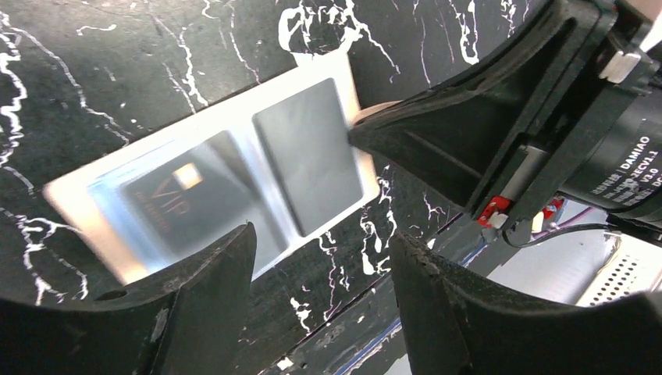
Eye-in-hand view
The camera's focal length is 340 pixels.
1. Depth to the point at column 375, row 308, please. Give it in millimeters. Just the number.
303
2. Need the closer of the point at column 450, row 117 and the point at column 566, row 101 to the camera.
point at column 566, row 101
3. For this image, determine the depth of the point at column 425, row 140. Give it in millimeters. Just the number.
180
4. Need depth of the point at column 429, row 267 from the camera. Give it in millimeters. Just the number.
94
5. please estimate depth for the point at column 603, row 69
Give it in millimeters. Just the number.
109
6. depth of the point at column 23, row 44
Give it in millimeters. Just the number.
121
